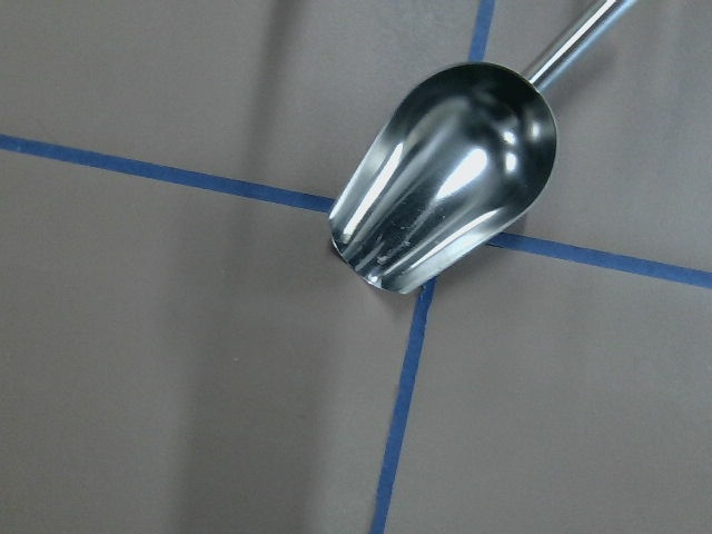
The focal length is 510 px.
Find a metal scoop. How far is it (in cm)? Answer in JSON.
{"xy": [458, 164], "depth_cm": 31.3}
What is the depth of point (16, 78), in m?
0.350
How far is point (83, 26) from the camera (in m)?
0.349
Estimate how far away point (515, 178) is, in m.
0.306
